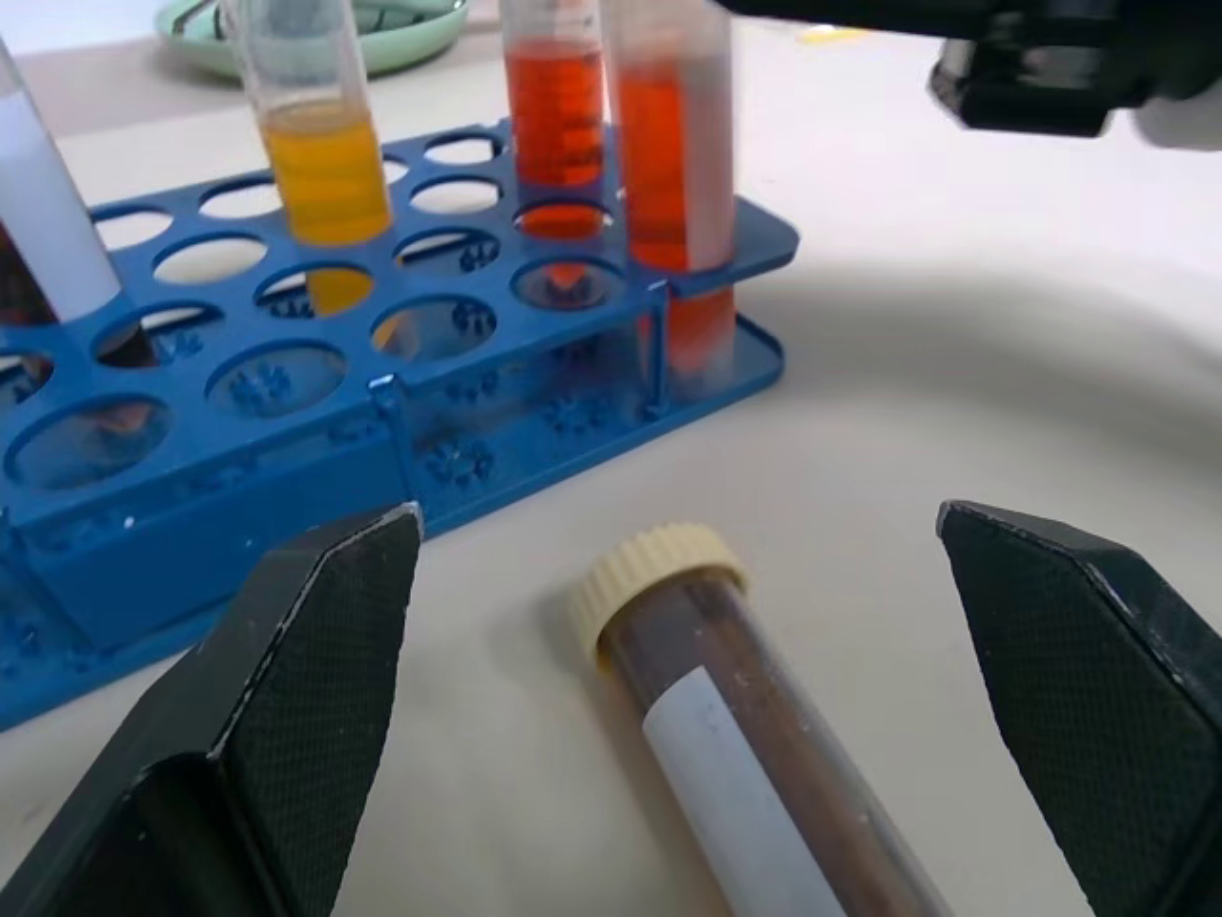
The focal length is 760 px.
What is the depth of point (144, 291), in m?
0.183
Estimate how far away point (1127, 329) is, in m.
0.246
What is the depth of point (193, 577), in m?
0.155
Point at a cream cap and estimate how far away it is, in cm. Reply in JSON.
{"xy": [663, 553], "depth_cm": 13.9}
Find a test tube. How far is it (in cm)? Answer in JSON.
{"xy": [799, 841], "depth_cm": 10.7}
